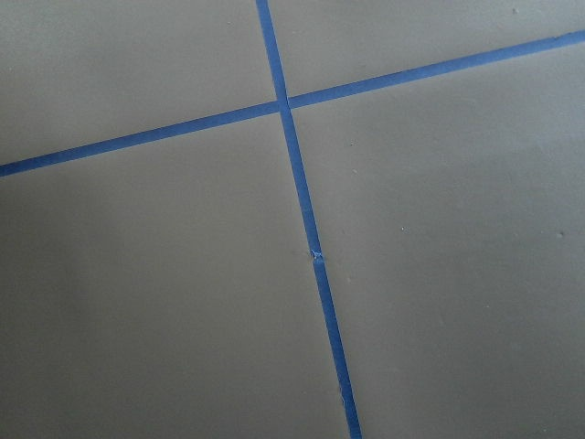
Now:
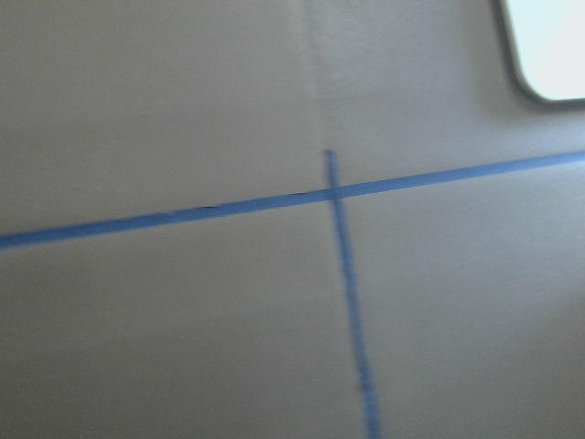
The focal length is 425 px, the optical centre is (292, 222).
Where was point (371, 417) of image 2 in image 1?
out of view
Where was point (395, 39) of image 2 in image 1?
out of view
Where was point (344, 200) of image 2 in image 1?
out of view
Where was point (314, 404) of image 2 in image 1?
out of view
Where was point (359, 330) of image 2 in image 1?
out of view
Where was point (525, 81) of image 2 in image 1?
out of view
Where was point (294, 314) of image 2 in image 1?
out of view
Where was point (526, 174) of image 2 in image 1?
out of view
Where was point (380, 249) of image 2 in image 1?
out of view
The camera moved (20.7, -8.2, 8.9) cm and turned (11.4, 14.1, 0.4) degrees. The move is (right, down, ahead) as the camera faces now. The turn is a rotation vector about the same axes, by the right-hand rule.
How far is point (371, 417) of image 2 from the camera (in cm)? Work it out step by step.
Match in image 1: out of view, so can't triangulate
Estimated depth ≈ 33.8 cm
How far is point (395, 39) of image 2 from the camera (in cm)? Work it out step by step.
Match in image 1: out of view, so can't triangulate
Estimated depth ≈ 39.6 cm
